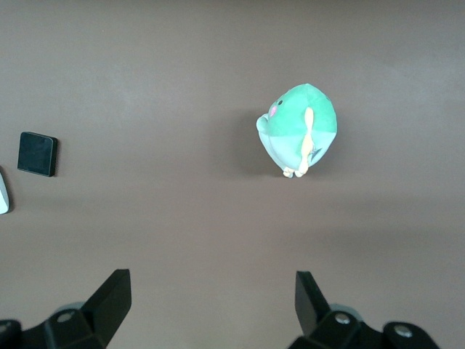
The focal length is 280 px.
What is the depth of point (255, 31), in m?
0.55
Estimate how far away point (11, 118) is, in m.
0.60
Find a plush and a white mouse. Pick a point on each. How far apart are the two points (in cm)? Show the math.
Plush: at (298, 130), depth ≈ 40.4 cm
White mouse: at (3, 195), depth ≈ 60.7 cm
Offset in the image plane ≈ 60.4 cm
Depth offset = 60.7 - 40.4 = 20.3 cm
Distance = sqrt(offset in the image plane^2 + depth offset^2) = sqrt(60.4^2 + 20.3^2) = 63.7 cm
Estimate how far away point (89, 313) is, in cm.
11.3
